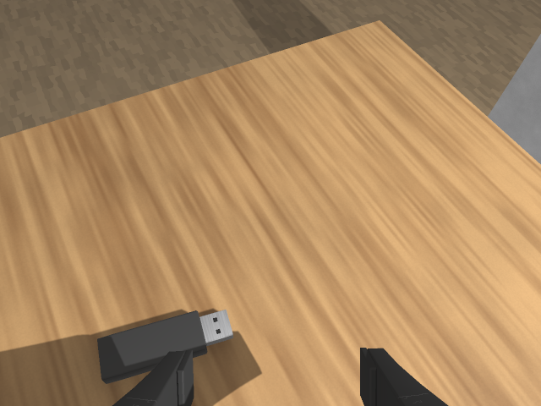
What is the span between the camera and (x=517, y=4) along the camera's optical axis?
58.03 inches

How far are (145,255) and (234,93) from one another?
12.3 centimetres

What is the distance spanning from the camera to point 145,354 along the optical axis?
17.8cm

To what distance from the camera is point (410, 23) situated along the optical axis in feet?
4.519

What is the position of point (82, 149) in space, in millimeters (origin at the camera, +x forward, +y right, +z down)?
(247, -106, -30)

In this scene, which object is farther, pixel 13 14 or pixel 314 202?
pixel 13 14

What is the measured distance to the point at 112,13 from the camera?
131.6cm

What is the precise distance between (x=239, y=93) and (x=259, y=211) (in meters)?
0.090

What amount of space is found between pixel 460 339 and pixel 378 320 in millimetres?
37

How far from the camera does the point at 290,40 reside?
129.4 cm

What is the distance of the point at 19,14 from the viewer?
1.288m

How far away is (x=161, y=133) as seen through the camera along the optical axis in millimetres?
257

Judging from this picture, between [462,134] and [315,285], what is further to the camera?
[462,134]

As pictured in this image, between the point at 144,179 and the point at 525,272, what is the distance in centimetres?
20.1

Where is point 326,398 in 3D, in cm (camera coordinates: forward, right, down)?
(18.1, 2.3, 8.0)

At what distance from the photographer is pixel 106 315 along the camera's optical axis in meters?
0.195

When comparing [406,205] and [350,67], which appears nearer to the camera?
[406,205]
